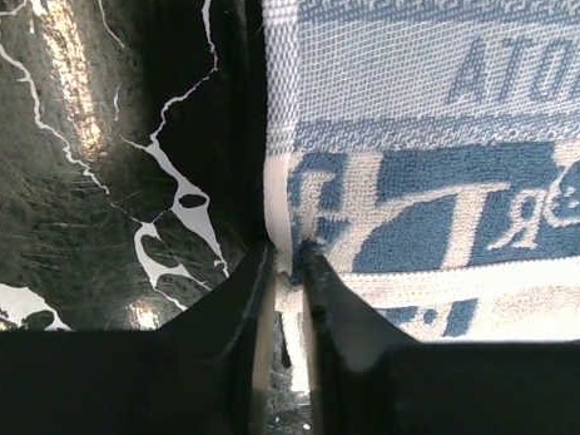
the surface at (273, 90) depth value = 11.6 cm.
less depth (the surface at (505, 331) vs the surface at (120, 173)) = The surface at (120, 173).
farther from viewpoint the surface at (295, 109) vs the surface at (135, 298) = The surface at (135, 298).
